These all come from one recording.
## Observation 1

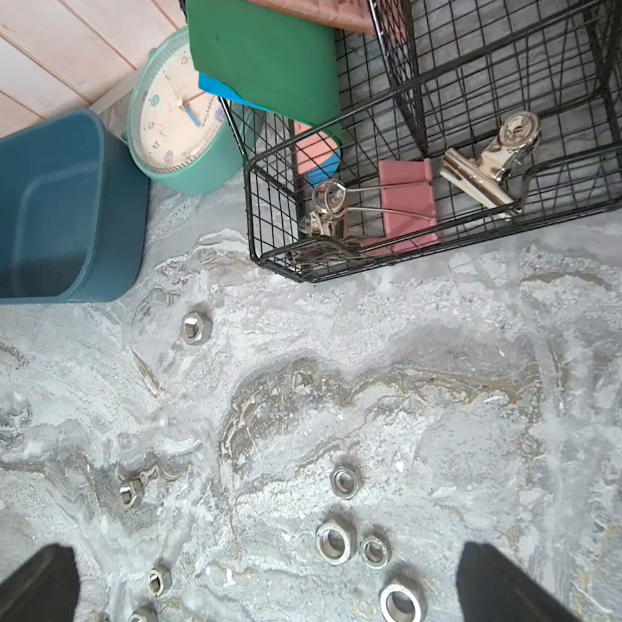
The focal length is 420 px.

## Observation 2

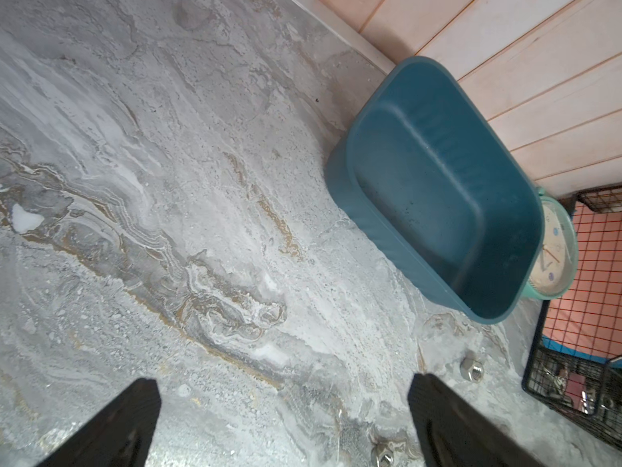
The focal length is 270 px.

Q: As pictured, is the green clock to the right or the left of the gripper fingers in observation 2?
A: right
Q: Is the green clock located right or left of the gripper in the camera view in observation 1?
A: left
